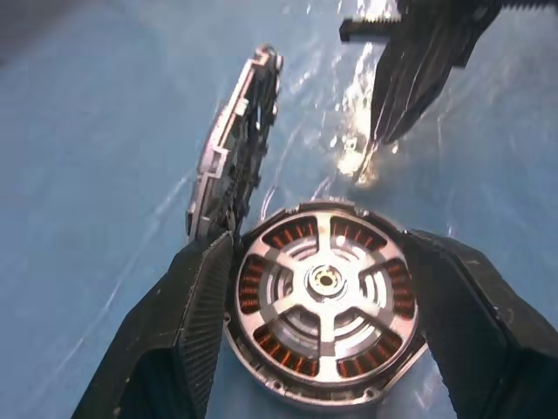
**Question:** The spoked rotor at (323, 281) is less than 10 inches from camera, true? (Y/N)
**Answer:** Y.

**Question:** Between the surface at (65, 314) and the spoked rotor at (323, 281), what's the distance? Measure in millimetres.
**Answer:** Approximately 143 millimetres.

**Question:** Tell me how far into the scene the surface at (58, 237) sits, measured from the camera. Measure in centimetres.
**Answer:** Approximately 21.8 centimetres.

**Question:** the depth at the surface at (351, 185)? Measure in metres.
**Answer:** Approximately 0.226 metres.

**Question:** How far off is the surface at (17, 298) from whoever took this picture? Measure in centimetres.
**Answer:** Approximately 19.4 centimetres.

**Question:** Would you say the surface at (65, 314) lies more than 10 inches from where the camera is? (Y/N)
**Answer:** N.

